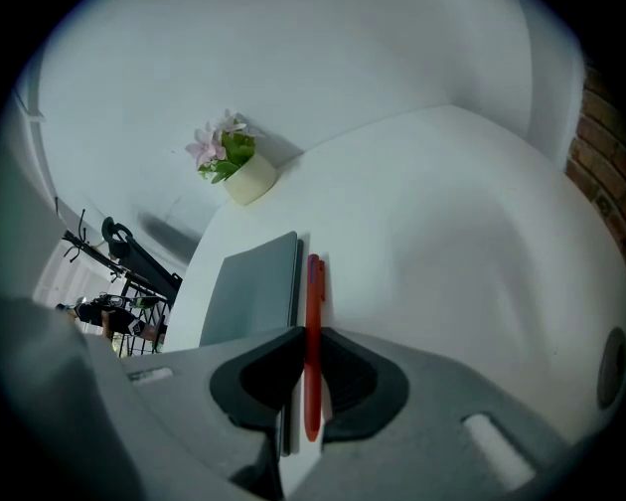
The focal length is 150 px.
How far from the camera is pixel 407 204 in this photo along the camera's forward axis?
0.14 meters

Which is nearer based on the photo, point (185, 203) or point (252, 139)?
point (252, 139)

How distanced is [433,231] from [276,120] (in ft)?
1.35

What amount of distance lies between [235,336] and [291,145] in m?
0.44

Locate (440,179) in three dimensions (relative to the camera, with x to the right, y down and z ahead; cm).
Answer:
(14.5, -8.2, 13.1)

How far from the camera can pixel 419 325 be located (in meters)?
0.09

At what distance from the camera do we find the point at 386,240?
132mm

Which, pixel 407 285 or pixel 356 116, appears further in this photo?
pixel 356 116

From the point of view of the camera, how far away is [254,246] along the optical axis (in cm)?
23.9

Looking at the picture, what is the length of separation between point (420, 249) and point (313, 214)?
13.9 cm

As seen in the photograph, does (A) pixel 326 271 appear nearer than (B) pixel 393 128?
Yes

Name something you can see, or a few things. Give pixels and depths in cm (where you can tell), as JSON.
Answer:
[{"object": "red pen", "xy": [314, 294]}, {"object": "worktop", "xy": [443, 227], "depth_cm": 10.8}]

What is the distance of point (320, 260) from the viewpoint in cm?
15.1

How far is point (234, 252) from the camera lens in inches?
10.37

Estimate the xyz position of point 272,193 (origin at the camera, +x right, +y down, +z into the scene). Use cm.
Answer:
(-8.9, -12.7, 31.6)

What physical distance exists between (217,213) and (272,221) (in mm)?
404

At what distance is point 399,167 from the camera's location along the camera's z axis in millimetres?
171

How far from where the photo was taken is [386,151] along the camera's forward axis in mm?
204
